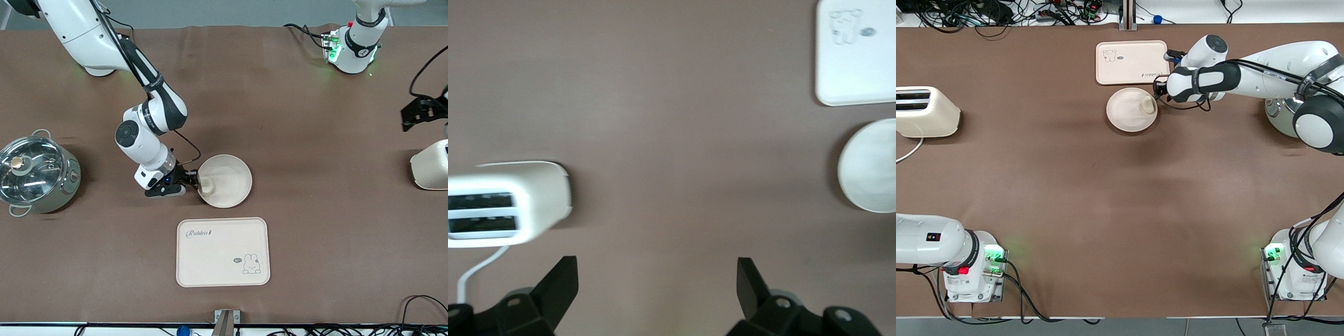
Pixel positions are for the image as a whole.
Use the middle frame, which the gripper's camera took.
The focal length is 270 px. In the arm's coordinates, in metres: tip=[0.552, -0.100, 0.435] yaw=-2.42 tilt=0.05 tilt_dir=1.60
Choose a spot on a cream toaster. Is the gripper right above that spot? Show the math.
Cream toaster: at (511, 203)
Going straight down, the gripper lands at: (676, 173)
Error right in the picture ≈ -0.291 m
Error up in the picture ≈ -0.030 m
Picture right, in the arm's axes = (cos(yaw), sin(yaw)) = (cos(-2.42), sin(-2.42)) = (-0.751, -0.661)
Picture up, in the arm's axes = (-sin(yaw), cos(yaw)) = (0.661, -0.751)
Move = error right * picture right + error up * picture up = -0.291 * (-0.751, -0.661) + (-0.030) * (0.661, -0.751) = (0.199, 0.215) m
New position = tip + move = (0.552, -0.100) + (0.199, 0.215) = (0.751, 0.115) m
Distance to move = sqrt(0.199^2 + 0.215^2) = 0.293 m
Lined up (within 0.02 m)? 0.293 >= 0.02, so no
